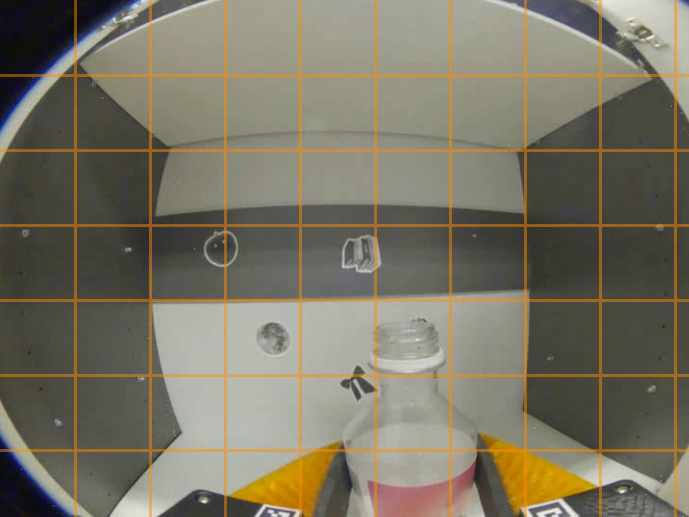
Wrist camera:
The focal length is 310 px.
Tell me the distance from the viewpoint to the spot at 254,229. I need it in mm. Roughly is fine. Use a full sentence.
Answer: From the viewpoint of this photo, the spot at 254,229 is 350 mm away.
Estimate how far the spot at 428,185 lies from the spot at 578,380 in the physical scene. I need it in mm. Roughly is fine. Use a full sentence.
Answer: The spot at 578,380 and the spot at 428,185 are 327 mm apart.
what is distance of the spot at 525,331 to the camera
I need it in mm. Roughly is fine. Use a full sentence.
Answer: In camera coordinates, the spot at 525,331 has a depth of 348 mm.
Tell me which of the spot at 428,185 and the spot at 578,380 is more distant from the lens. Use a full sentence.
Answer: As for the spot at 428,185 and the spot at 578,380, the farther away is the spot at 428,185.
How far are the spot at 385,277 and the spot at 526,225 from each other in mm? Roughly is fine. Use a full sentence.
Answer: The segment joining the spot at 385,277 and the spot at 526,225 has a length of 216 mm.
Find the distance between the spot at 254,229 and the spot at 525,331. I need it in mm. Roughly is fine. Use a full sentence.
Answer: The estimated distance from the spot at 525,331 to the spot at 254,229 is 384 mm.
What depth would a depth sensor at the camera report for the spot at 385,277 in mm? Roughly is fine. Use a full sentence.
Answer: Seen from the camera, the spot at 385,277 lies at a depth of 347 mm.
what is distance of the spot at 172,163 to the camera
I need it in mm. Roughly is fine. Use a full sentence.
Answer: From where the picture was taken, the spot at 172,163 is about 359 mm away.
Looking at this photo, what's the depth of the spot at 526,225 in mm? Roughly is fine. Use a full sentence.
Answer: Along the camera's viewing axis, the spot at 526,225 is 360 mm out.
